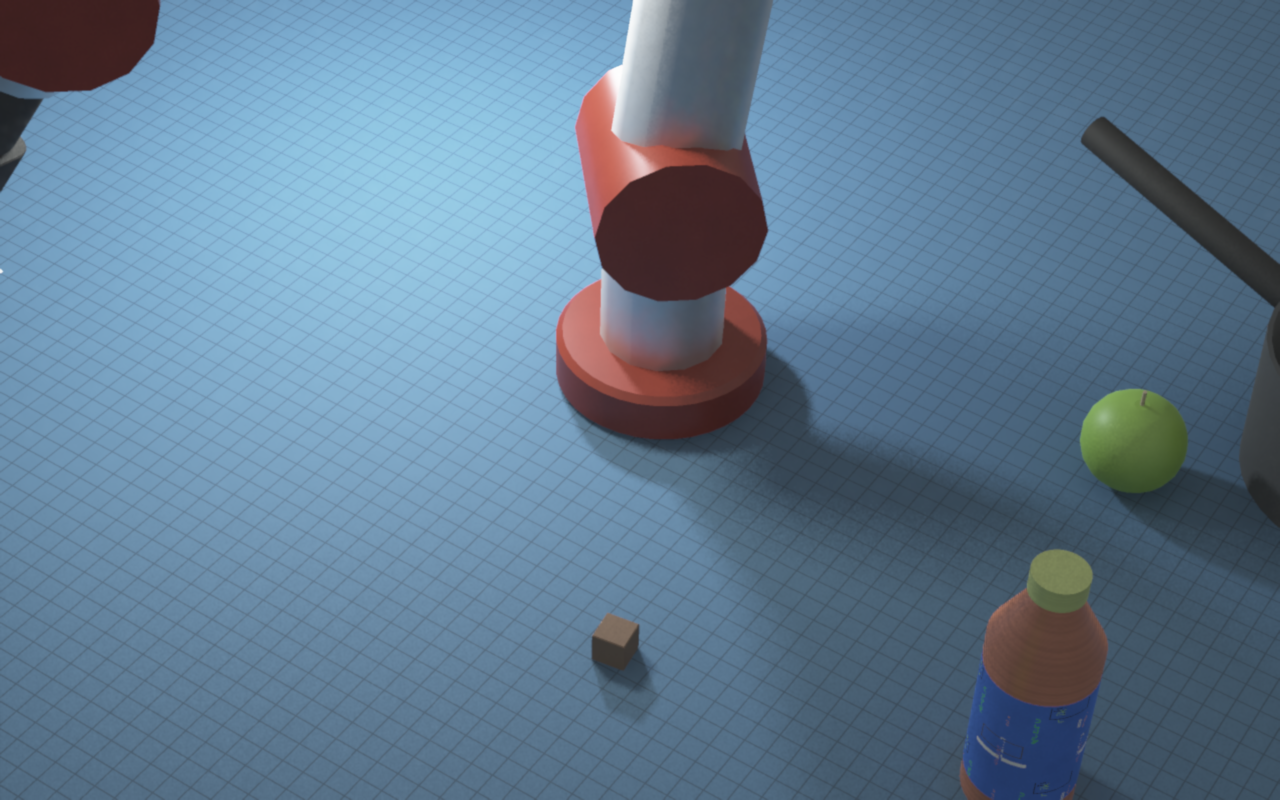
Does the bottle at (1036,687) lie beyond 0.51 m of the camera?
yes
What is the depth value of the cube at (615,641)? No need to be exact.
about 1.3 m
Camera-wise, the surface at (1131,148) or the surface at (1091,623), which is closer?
the surface at (1091,623)
